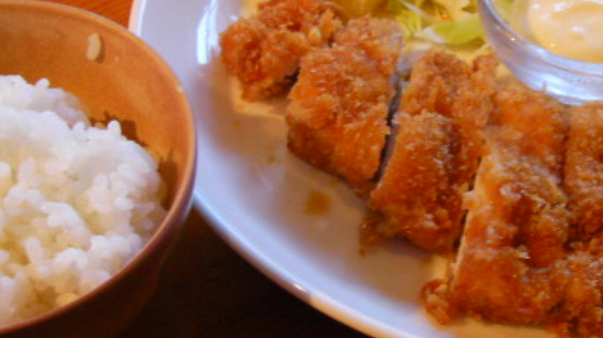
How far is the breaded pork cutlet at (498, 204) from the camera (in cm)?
31.6
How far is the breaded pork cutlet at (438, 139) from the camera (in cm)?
33.1
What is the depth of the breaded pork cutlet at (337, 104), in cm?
34.4
